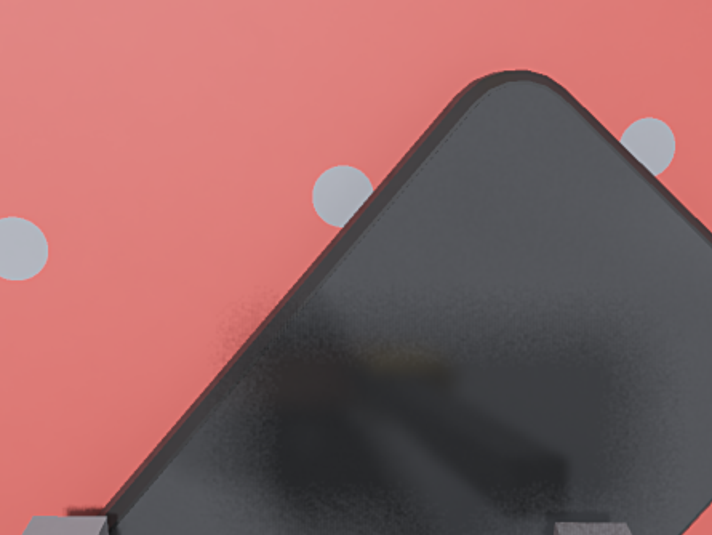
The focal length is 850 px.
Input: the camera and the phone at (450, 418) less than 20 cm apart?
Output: yes
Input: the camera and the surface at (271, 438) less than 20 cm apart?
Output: yes
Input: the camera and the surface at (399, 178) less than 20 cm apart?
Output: yes
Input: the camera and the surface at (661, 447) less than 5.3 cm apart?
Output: no
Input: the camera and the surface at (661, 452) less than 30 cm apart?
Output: yes
